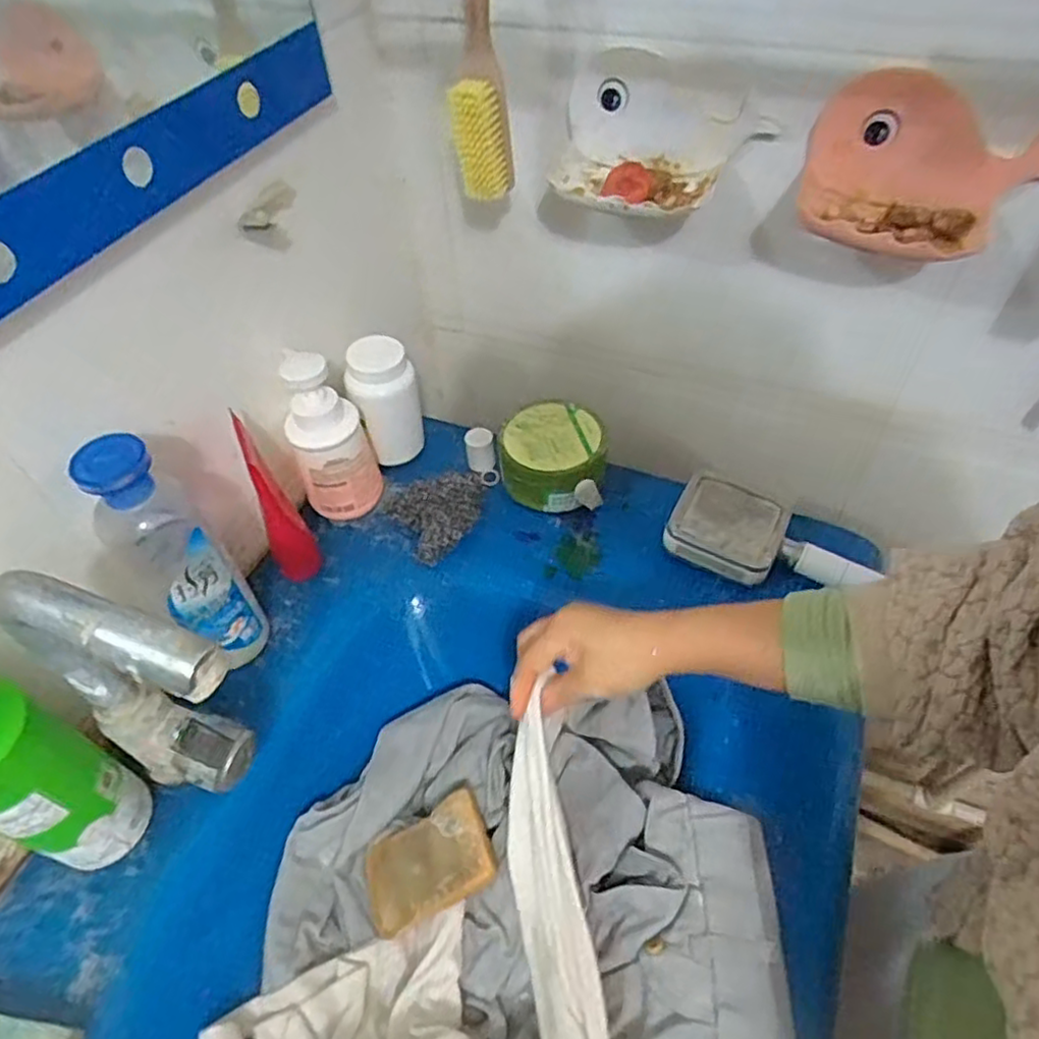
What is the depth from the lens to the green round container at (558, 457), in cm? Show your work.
Opposite edges: (551, 400), (552, 514)
Actual size across the view ≈ 10.9 cm
Apparent size = √((552 − 551)² + (514 − 400)²) = 114 px
Focal length ≈ 690 px
Distance = focal length × actual size / apparent size = 690 × 10.9 / 114 = 66.0 cm
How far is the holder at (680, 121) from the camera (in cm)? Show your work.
Opposite edges: (575, 75), (777, 138)
Actual size across the view ≈ 16.1 cm
Apparent size = √((777 − 575)² + (138 − 75)²) = 212 px
Distance = focal length × actual size / apparent size = 690 × 16.1 / 212 = 52.4 cm
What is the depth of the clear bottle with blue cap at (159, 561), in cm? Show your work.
Opposite edges: (85, 443), (250, 663)
Actual size across the view ≈ 19.7 cm
Apparent size = √((250 − 85)² + (663 − 443)²) = 275 px
Distance = focal length × actual size / apparent size = 690 × 19.7 / 275 = 49.4 cm
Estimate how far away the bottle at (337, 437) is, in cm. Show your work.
Opposite edges: (295, 351), (355, 520)
Actual size across the view ≈ 16.0 cm
Apparent size = √((355 − 295)² + (520 − 351)²) = 179 px
Distance = focal length × actual size / apparent size = 690 × 16.0 / 179 = 61.7 cm
